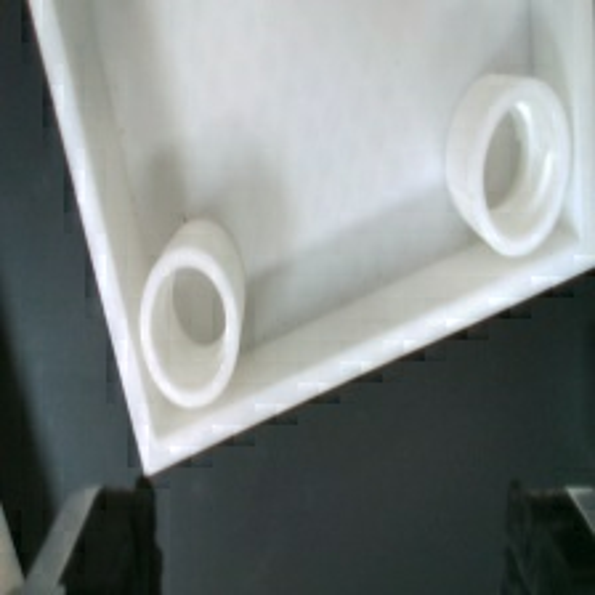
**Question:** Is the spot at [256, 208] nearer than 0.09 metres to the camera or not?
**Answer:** no

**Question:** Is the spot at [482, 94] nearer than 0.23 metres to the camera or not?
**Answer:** yes

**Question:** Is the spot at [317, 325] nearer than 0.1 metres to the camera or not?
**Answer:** no

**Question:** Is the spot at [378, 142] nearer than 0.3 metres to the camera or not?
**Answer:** yes

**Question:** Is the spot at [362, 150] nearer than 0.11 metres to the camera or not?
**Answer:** no

